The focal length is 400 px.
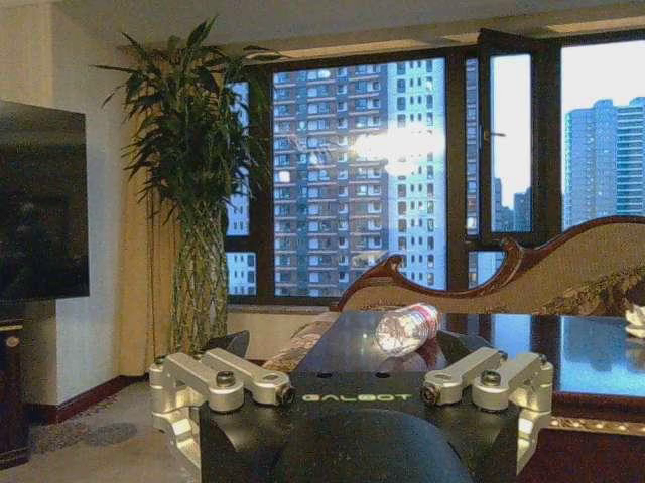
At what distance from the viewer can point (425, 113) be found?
2394 millimetres

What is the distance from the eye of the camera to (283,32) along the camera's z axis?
6.764ft

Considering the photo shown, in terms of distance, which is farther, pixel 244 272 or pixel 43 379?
pixel 244 272

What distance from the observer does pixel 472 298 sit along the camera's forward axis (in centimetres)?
172.9

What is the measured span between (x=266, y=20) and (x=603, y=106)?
74.23 inches

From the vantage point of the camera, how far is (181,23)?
6.347ft

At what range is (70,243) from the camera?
1739 mm

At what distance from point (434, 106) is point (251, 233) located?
1.38 m

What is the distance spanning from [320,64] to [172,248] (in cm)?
144.5

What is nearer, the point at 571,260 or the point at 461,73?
the point at 571,260

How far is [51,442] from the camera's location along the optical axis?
1.68m

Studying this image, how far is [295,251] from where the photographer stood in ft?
8.34

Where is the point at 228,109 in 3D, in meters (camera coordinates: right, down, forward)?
(-0.467, -0.671, 1.953)

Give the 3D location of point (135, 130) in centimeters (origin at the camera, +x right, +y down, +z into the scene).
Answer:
(-108.4, -66.6, 228.9)

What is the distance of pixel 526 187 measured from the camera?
2270 mm

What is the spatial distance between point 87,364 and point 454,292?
1.88m

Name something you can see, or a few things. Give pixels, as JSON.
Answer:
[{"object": "bottle", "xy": [406, 326]}]
